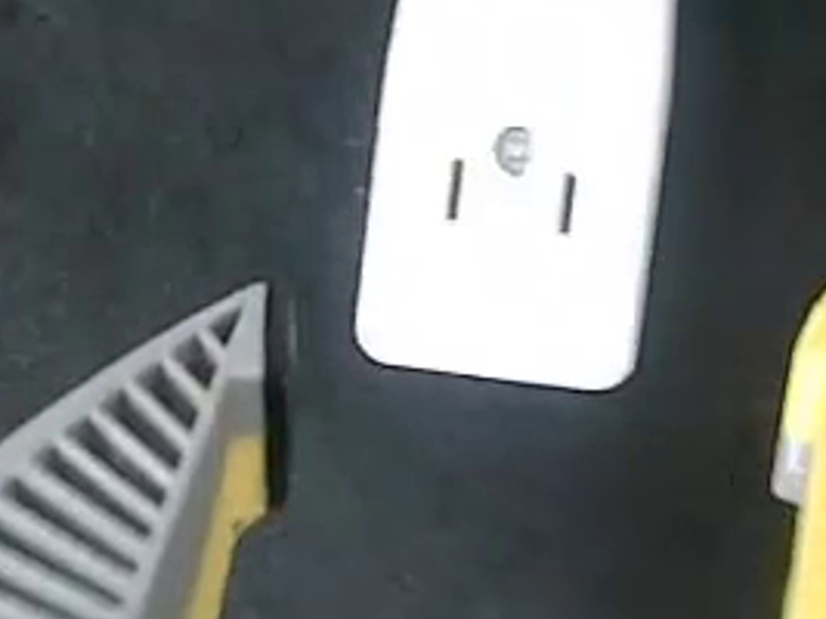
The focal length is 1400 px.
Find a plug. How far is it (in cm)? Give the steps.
Pixel: (527, 82)
Edge pixels: (380, 98), (663, 131)
Span in the image = √((663 - 380)² + (131 - 98)²) = 285 px
Physical span ≈ 3.0 cm
Distance = focal length × physical span / span in the image = 1400 × 3.0 / 285 = 14.7 cm
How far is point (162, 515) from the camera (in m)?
0.09
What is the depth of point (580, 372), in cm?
14.8
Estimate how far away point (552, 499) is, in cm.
16.8
